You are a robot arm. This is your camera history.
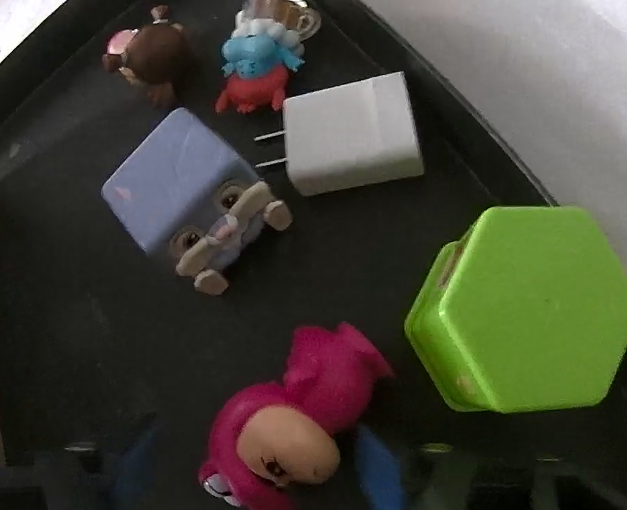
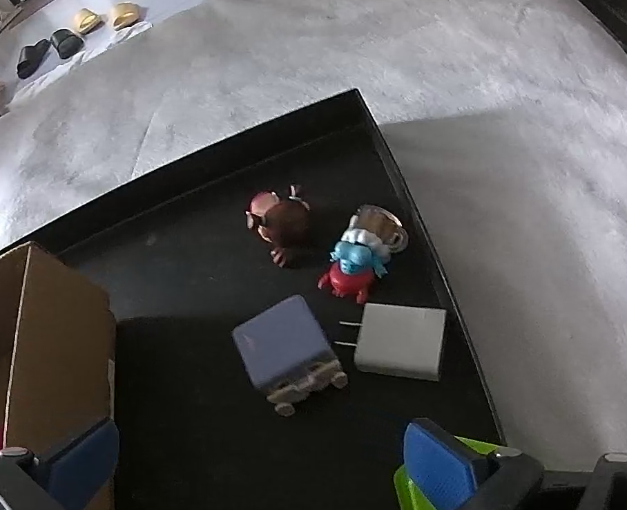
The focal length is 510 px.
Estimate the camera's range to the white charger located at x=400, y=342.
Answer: 10.9 inches
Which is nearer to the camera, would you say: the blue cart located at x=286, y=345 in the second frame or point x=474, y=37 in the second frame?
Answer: The blue cart located at x=286, y=345 in the second frame
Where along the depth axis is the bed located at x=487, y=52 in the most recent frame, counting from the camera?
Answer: 15.8 inches
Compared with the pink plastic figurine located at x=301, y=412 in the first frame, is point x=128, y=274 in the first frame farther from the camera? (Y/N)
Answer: Y
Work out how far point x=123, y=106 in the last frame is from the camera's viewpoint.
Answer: 22.2 inches
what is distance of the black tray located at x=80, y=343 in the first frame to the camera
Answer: 8.4 inches
